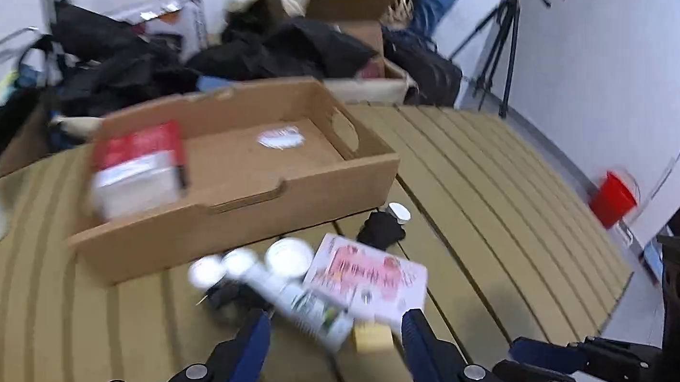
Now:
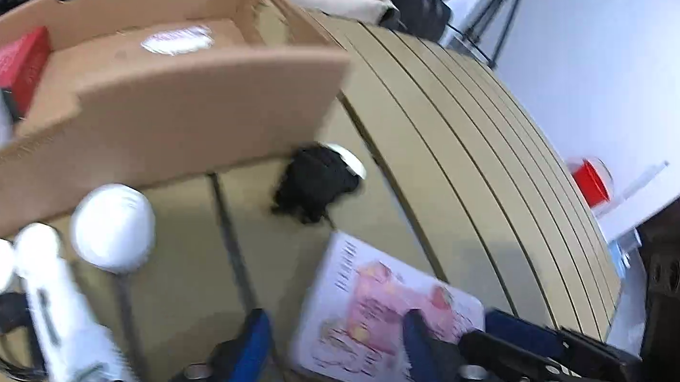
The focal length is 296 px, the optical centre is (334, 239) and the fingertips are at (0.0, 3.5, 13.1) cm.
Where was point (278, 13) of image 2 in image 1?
[347, 121]
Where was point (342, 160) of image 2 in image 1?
[395, 219]
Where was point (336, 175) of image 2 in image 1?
[393, 230]
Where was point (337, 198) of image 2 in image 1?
[395, 243]
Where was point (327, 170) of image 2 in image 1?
[388, 226]
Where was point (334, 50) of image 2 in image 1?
[393, 154]
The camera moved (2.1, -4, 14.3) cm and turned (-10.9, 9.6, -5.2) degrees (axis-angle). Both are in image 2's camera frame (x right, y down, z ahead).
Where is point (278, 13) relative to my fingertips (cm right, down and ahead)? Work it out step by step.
Match in image 1: (347, 121)
Lens distortion: too large to triangulate
Depth ≈ 16.0 cm
Right of the camera ≈ -4.0 cm
Down from the camera ≈ -15.9 cm
From the fingertips = (right, down, depth) - fingertips = (-4.0, -15.9, 16.0) - (0.0, 3.5, 13.1) = (-4.0, -19.4, 2.9) cm
Between the fingers? no
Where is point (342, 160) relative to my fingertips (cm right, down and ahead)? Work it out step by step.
Match in image 1: (395, 219)
Lens distortion: too large to triangulate
Depth ≈ 15.0 cm
Right of the camera = (x - centre x) * depth / focal length = (342 - 334) * 15.0 / 296 = 0.4 cm
Down from the camera = (y - centre y) * depth / focal length = (160 - 239) * 15.0 / 296 = -4.0 cm
From the fingertips = (right, down, depth) - fingertips = (0.4, -4.0, 15.0) - (0.0, 3.5, 13.1) = (0.4, -7.5, 1.9) cm
Between the fingers? no
